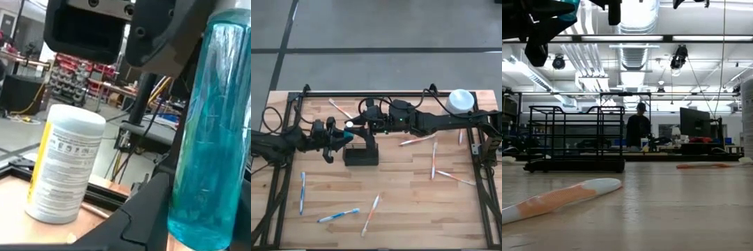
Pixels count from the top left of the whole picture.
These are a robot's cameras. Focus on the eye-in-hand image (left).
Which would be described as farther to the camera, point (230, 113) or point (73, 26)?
point (73, 26)

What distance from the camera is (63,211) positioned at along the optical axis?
1.775ft

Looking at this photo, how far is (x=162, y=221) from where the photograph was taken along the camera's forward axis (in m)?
0.078

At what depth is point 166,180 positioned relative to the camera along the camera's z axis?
0.097 metres

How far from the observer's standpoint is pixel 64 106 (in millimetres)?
548

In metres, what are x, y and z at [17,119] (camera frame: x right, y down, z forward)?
(-1.395, -0.071, 3.999)

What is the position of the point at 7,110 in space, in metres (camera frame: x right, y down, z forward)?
(-1.465, -0.191, 3.870)

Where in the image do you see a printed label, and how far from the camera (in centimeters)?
(67, 154), 52.6 centimeters

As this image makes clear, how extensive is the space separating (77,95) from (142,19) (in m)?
4.735

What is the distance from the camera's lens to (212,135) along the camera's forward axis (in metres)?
0.082

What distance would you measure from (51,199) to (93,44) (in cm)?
42.1

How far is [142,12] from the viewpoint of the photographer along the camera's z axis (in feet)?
0.479

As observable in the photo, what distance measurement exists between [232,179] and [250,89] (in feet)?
0.089

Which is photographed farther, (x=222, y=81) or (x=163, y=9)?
(x=163, y=9)

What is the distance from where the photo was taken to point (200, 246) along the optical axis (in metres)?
0.081

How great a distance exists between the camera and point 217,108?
8.2cm

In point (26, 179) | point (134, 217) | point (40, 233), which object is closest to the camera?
point (134, 217)
